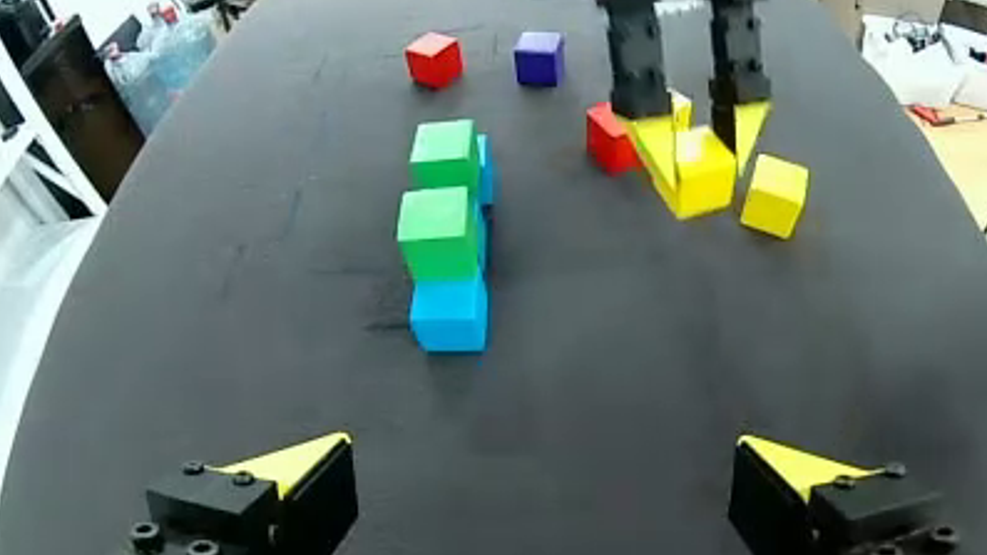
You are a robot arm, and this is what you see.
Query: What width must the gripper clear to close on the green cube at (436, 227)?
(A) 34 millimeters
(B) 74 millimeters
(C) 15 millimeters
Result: (A) 34 millimeters
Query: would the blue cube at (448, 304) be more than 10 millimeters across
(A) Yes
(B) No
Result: (A) Yes
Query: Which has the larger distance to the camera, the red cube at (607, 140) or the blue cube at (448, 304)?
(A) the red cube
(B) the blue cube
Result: (A) the red cube
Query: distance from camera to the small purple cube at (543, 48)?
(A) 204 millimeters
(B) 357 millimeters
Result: (B) 357 millimeters
